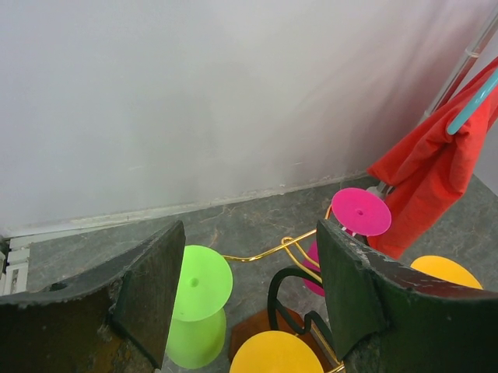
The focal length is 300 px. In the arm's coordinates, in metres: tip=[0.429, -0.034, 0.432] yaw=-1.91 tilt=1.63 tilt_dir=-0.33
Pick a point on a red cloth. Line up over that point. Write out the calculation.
Red cloth: pixel (429, 166)
Spot straight below the gripper: below the picture
Error right in the picture ≈ 0.302 m
Error up in the picture ≈ 0.256 m
Picture right, in the arm's axes = (cos(yaw), sin(yaw)) = (cos(-1.91), sin(-1.91)) = (-0.333, -0.943)
Picture up, in the arm's axes = (-sin(yaw), cos(yaw)) = (0.943, -0.333)
Move = error right · picture right + error up · picture up = 0.302 · (-0.333, -0.943) + 0.256 · (0.943, -0.333) = (0.141, -0.370) m
Target = tip + move = (0.429, -0.034) + (0.141, -0.370) = (0.570, -0.404) m
Distance to move = √(0.141² + (-0.370)²) = 0.396 m
Lined up before the move (within 0.02 m)? 0.396 ≥ 0.02, so no
